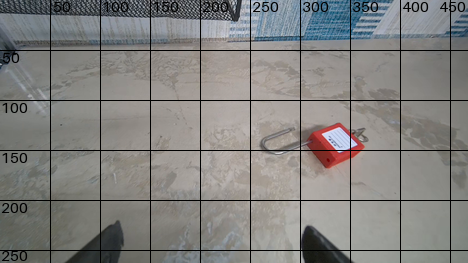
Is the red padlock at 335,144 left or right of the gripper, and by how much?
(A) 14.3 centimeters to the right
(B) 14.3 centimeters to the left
(A)
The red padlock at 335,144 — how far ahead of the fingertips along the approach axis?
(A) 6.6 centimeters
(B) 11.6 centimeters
(B)
